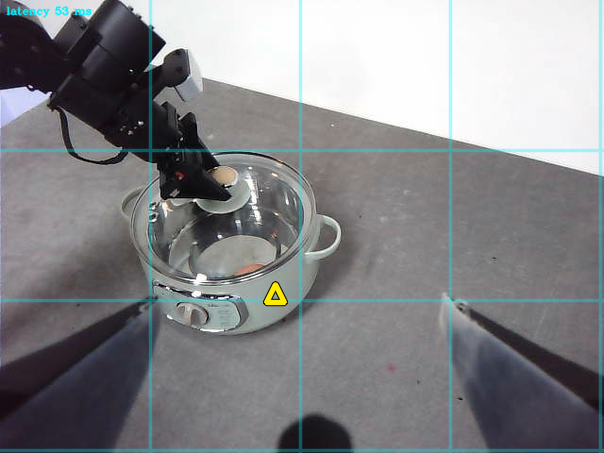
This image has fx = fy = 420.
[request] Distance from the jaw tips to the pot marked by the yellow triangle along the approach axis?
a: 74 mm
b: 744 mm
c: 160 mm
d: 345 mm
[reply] d: 345 mm
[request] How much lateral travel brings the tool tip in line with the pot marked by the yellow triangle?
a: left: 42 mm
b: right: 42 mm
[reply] a: left: 42 mm
